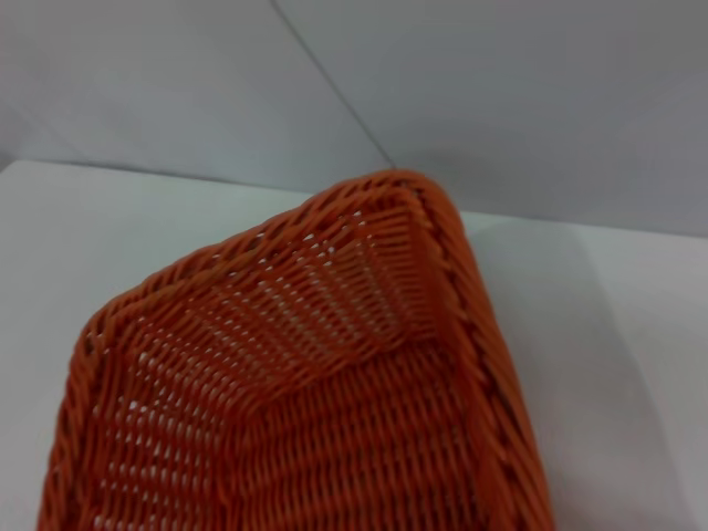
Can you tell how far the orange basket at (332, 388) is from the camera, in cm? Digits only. 36.3
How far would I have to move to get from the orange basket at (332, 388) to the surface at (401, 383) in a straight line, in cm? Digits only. 4.2
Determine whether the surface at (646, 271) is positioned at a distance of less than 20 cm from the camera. No.
